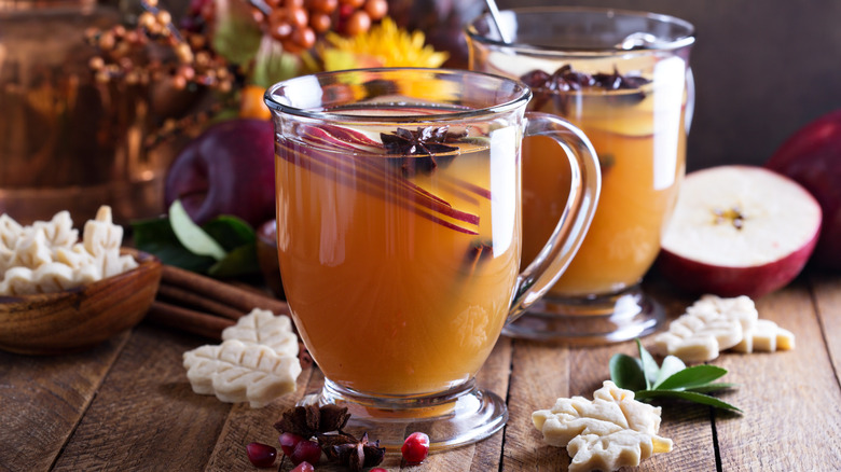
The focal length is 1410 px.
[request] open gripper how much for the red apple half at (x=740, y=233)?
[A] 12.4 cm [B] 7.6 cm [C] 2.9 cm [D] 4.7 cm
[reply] [B] 7.6 cm
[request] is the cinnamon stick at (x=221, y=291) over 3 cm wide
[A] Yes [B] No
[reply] [B] No
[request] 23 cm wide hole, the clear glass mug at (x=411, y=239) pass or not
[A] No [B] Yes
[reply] [B] Yes
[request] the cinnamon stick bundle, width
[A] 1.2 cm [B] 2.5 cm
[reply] [B] 2.5 cm
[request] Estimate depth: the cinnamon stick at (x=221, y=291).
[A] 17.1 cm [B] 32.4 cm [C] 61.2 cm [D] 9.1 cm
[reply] [C] 61.2 cm
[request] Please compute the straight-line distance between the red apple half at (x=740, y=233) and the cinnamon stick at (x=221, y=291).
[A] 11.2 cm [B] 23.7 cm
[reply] [B] 23.7 cm
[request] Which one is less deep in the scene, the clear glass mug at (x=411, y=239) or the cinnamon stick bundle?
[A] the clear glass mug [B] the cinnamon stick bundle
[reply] [A] the clear glass mug
